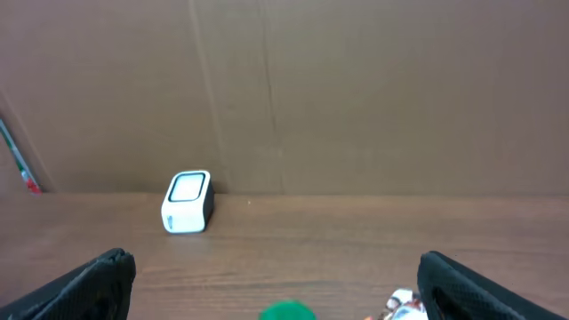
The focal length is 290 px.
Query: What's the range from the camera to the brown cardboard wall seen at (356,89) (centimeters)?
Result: The camera depth at the brown cardboard wall seen at (356,89) is 57.8 centimeters.
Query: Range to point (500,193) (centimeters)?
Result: The z-distance from the camera to point (500,193) is 59.7 centimeters.
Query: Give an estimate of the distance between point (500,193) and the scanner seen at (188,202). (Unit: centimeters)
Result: The estimated distance from the scanner seen at (188,202) to point (500,193) is 65.2 centimeters.
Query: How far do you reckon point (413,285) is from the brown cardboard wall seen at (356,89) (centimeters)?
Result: The brown cardboard wall seen at (356,89) lies at a distance from point (413,285) of about 36.5 centimeters.
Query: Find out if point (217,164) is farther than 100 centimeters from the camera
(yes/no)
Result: no
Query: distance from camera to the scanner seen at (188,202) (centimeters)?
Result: From where the picture was taken, the scanner seen at (188,202) is about 60.3 centimeters away.
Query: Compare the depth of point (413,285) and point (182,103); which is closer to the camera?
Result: Comparing how far point (413,285) and point (182,103) are from the camera, the nearer is point (413,285).
